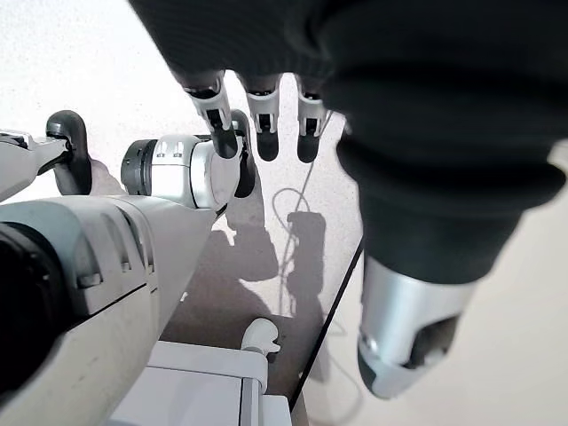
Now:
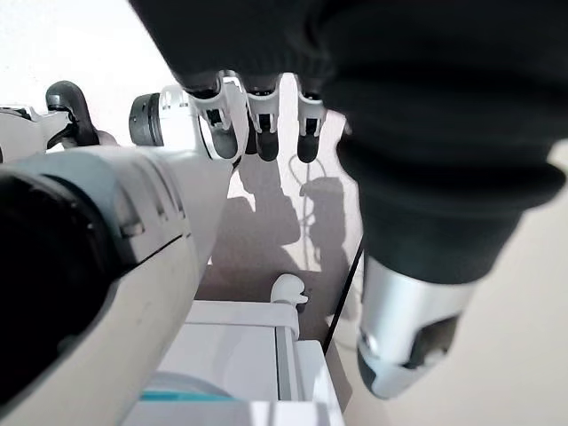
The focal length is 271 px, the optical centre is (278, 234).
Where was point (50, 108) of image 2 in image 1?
[48, 135]
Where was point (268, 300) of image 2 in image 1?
[238, 346]
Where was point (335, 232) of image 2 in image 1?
[313, 277]
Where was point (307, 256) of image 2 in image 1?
[284, 301]
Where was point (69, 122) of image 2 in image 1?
[65, 149]
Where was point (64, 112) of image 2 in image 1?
[62, 140]
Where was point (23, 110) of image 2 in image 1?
[21, 138]
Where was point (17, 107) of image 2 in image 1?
[15, 135]
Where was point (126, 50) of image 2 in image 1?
[134, 92]
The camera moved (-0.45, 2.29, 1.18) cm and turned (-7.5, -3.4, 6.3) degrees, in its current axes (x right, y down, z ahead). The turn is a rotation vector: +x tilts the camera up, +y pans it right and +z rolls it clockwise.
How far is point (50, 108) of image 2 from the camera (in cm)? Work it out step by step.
Match in image 1: (48, 135)
Lens distortion: too large to triangulate
Depth by eye ≈ 53.4 cm
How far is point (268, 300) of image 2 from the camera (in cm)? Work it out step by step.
Match in image 1: (238, 346)
Lens distortion: small
With the camera's turn undone = (238, 346) rotated by (7.5, 3.4, -6.3) degrees = (266, 309)
Parallax in y = 309 − 300 = 9 px, too small to triangulate
Depth by eye ≈ 84.7 cm
